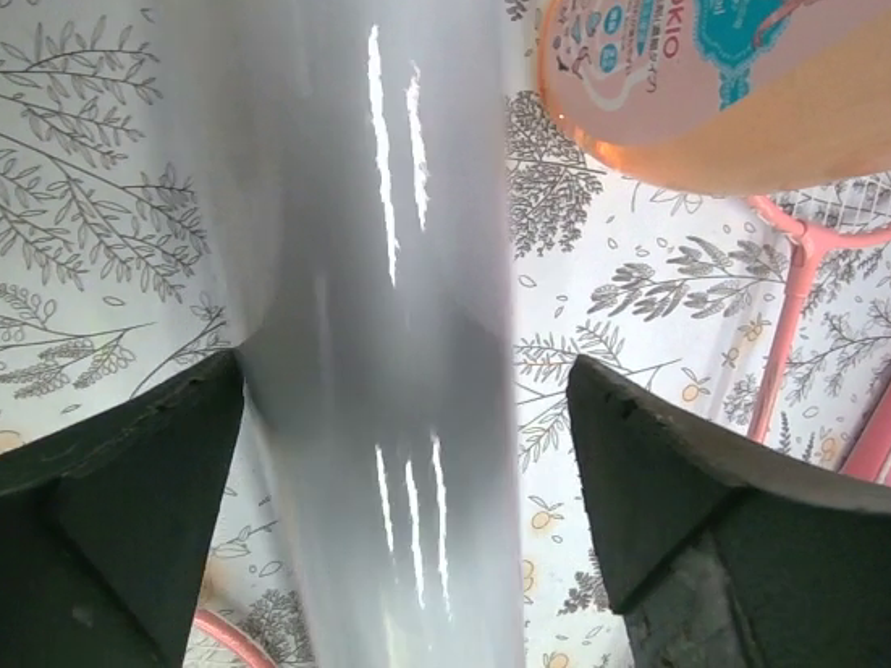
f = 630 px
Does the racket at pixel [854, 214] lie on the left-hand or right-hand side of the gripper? Should be right.
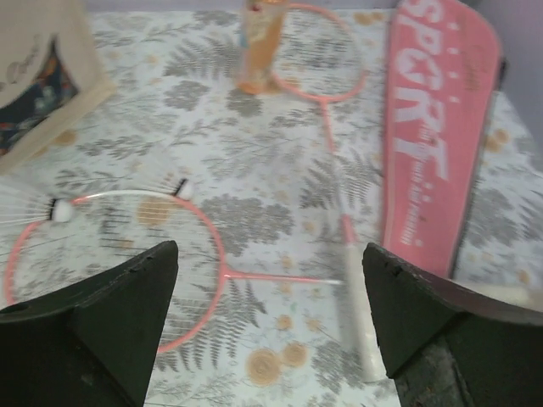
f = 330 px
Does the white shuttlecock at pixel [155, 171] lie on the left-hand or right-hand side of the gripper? Should be left.
